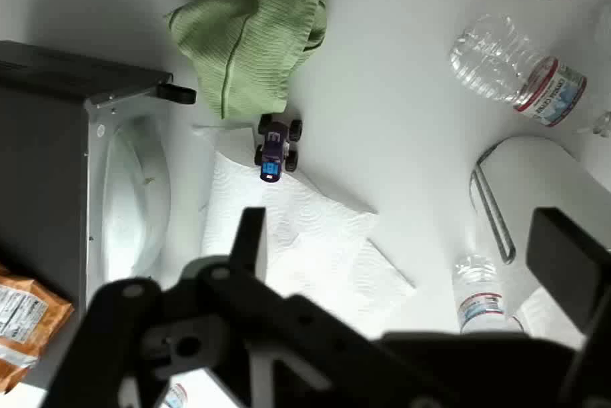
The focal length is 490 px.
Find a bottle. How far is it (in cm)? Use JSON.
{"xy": [516, 76], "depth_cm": 55.1}
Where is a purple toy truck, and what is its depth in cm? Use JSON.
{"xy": [273, 153], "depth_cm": 59.1}
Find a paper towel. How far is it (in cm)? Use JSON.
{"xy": [329, 266], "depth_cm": 66.9}
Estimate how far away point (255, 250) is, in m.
0.129
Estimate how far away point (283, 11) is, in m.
0.499
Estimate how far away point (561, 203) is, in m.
0.377
